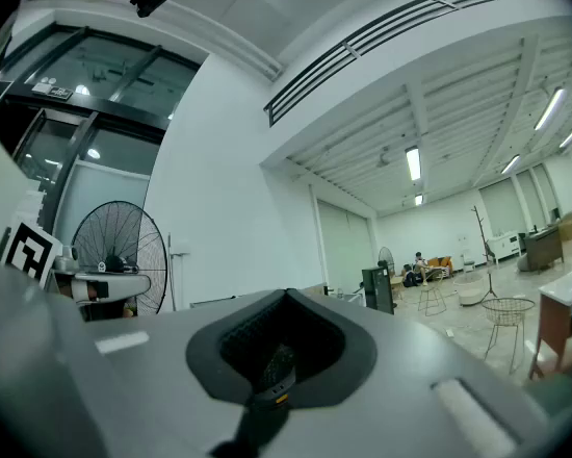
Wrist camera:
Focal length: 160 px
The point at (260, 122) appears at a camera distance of 219 centimetres.
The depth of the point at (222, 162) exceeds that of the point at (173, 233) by 45 centimetres.
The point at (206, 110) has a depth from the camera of 152 centimetres.
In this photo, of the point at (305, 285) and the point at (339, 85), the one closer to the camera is the point at (339, 85).
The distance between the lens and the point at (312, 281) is 222 centimetres.
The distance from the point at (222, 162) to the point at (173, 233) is 92 centimetres.
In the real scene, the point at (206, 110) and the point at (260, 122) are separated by 93 centimetres, point to point.
